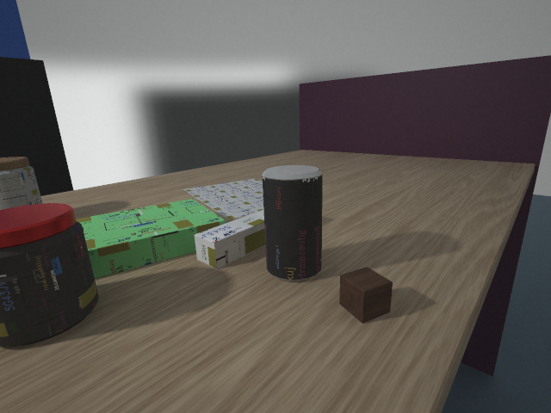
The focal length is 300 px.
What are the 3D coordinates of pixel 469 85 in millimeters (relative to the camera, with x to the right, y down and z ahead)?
(660, -412, 1034)

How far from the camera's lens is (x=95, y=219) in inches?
18.07

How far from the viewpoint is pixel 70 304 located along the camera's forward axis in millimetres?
269

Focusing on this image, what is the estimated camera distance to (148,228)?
415 mm

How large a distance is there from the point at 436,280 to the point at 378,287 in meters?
0.108

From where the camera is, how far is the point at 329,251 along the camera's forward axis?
0.411 metres

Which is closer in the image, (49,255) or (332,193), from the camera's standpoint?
(49,255)

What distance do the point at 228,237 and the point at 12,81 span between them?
2472 mm

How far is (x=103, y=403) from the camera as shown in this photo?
20.2 centimetres

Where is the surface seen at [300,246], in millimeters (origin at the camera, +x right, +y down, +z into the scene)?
(26, 43, 324)

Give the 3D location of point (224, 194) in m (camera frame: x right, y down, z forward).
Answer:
(-0.122, -0.028, 0.726)

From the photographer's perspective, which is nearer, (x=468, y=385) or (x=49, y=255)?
(x=49, y=255)

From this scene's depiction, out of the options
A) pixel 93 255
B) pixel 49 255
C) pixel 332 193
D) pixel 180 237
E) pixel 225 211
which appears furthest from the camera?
pixel 332 193

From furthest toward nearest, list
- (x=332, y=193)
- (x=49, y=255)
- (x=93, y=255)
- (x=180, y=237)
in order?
(x=332, y=193)
(x=180, y=237)
(x=93, y=255)
(x=49, y=255)

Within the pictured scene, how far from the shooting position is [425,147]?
3.847 ft

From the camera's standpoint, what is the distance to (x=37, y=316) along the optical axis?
251 mm

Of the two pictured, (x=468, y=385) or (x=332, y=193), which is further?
(x=468, y=385)

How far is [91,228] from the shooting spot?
423 millimetres

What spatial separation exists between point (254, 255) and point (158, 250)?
12.4cm

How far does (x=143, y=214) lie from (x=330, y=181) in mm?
510

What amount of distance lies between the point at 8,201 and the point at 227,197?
0.388 meters

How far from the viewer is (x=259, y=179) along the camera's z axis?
886mm

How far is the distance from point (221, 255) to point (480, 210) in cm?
47.8
